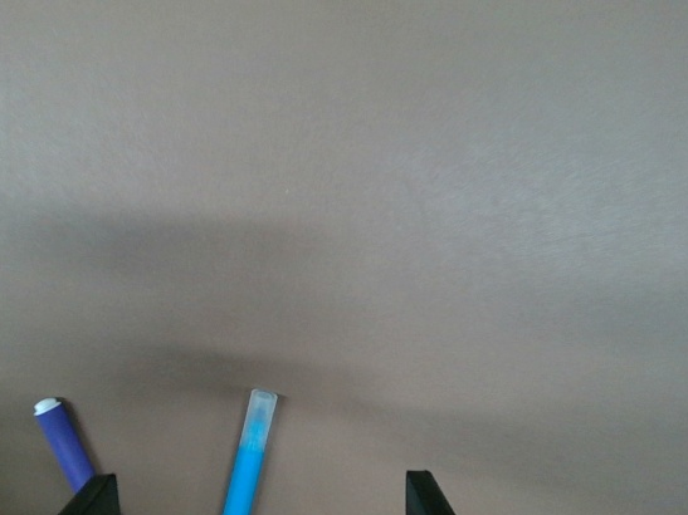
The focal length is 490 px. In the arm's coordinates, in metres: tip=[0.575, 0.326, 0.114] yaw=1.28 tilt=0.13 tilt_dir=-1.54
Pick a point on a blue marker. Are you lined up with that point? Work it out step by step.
Blue marker: pixel (262, 401)
Where the gripper would land: (299, 373)
Error right in the picture ≈ -0.021 m
Error up in the picture ≈ -0.017 m
Picture right, in the arm's axes = (cos(yaw), sin(yaw)) = (cos(1.28), sin(1.28)) = (0.287, 0.958)
Picture up, in the arm's axes = (-sin(yaw), cos(yaw)) = (-0.958, 0.287)
Move = error right × picture right + error up × picture up = -0.021 × (0.287, 0.958) + (-0.017) × (-0.958, 0.287) = (0.010, -0.025) m
New position = tip + move = (0.575, 0.326) + (0.010, -0.025) = (0.585, 0.301) m
Distance to move = √(0.010² + (-0.025)²) = 0.027 m
Lined up (within 0.02 m)? 0.027 ≥ 0.02, so no
